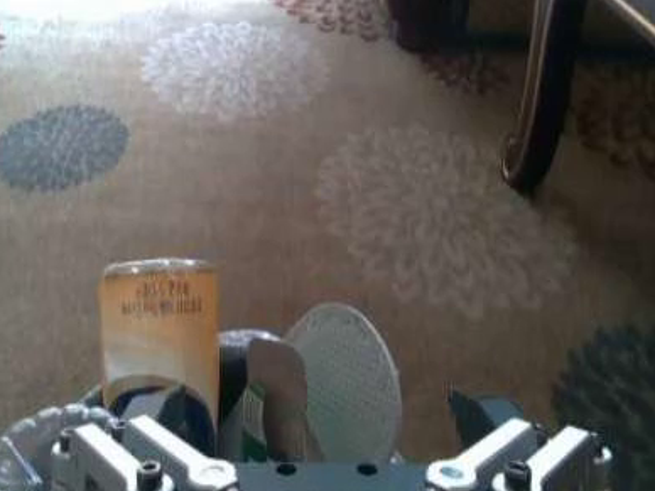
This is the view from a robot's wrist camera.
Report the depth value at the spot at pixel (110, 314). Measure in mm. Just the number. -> 277
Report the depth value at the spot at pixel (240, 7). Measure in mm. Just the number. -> 1518
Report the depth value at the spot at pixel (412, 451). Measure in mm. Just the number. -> 643
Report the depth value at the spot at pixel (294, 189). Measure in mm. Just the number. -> 962
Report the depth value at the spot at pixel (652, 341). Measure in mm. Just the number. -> 798
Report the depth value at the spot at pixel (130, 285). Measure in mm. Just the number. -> 279
